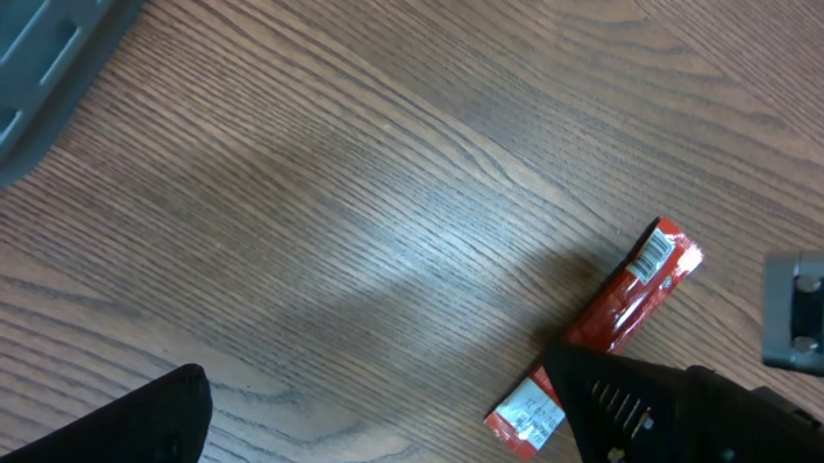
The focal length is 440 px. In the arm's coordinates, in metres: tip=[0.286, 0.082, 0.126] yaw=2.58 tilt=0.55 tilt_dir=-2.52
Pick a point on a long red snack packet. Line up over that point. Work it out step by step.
Long red snack packet: pixel (525, 418)
Going straight down, the gripper lands at: (375, 312)
Gap right in the picture ~ 0.078 m
Gap up in the picture ~ -0.057 m
Picture right, in the arm's axes = (cos(yaw), sin(yaw)) = (cos(2.58), sin(2.58)) = (-0.846, 0.533)
Picture up, in the arm's axes = (-sin(yaw), cos(yaw)) = (-0.533, -0.846)
Move = gap right * picture right + gap up * picture up = 0.078 * (-0.846, 0.533) + (-0.057) * (-0.533, -0.846) = (-0.036, 0.090) m
Target = tip + move = (0.286, 0.082) + (-0.036, 0.090) = (0.250, 0.172) m
Length of the move = sqrt((-0.036)**2 + 0.090**2) = 0.097 m
Lined up before moving (within 0.02 m)? 0.097 >= 0.02, so no
